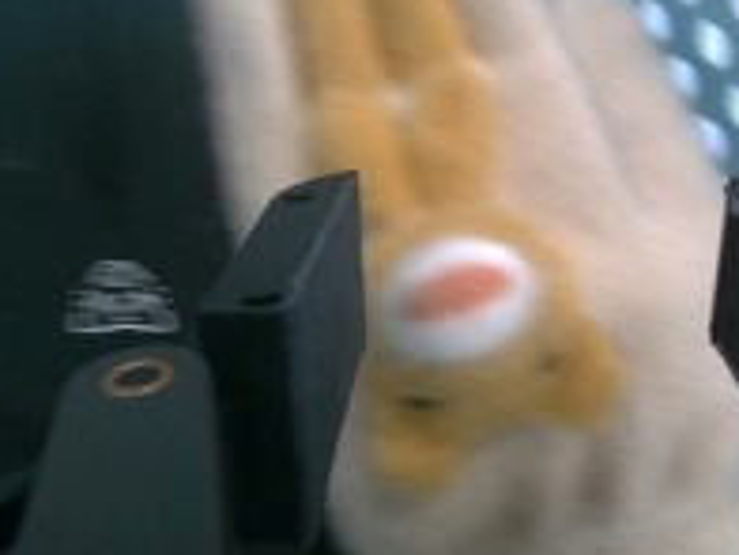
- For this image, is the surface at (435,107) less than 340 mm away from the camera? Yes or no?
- Yes.
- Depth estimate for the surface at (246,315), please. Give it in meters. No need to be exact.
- 0.08 m or so.
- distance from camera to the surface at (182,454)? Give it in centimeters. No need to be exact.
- Approximately 7 cm.
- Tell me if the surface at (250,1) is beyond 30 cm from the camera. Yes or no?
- No.
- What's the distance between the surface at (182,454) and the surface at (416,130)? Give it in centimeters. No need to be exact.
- Just about 9 cm.
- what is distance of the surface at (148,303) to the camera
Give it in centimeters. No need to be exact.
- 15 cm from the camera.
